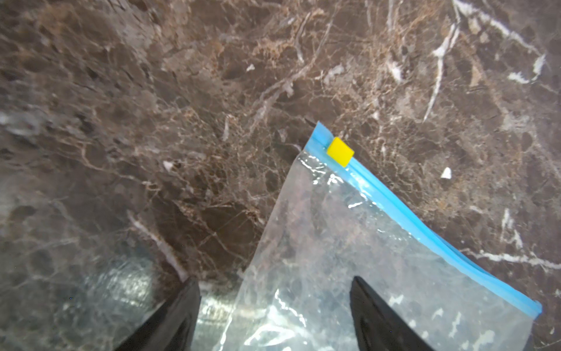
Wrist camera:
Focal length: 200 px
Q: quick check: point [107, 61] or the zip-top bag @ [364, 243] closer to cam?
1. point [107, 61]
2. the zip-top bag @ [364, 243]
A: 1
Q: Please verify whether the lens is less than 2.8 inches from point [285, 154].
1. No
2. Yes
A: 1
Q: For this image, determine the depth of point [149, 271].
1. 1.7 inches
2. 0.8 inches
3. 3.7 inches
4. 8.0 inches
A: 3
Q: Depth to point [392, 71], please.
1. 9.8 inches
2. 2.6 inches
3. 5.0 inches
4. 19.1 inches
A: 3
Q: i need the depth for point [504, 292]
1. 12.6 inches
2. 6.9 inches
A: 2
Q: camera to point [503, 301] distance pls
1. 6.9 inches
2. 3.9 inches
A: 1
